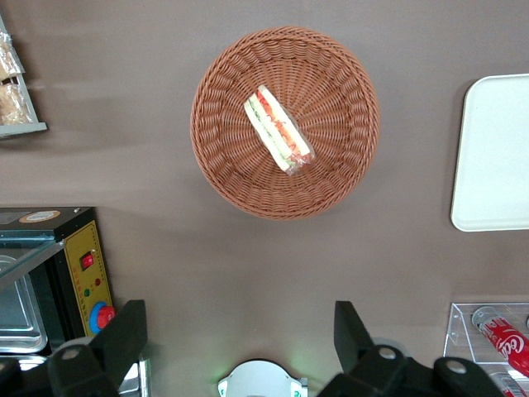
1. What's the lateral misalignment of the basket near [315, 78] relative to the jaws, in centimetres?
Maybe 9cm to the right.
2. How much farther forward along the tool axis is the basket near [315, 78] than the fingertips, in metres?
Still 0.38m.
